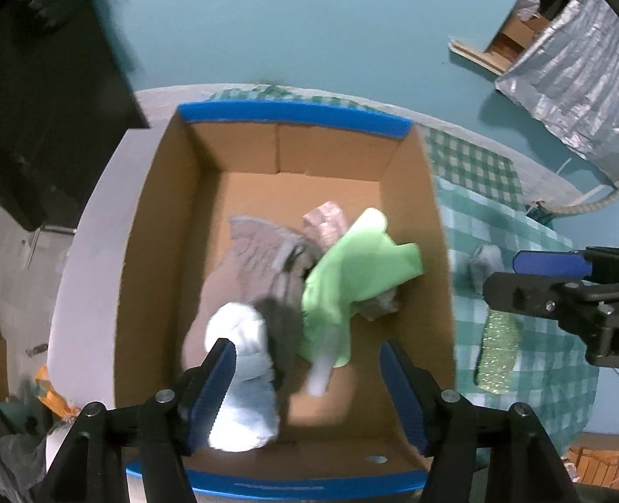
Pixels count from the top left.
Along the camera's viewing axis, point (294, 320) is 0.231 metres out.
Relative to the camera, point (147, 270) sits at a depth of 0.186 metres.
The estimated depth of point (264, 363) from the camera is 0.151 metres.
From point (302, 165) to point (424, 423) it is 0.285 metres.
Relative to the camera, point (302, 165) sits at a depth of 0.301 metres.
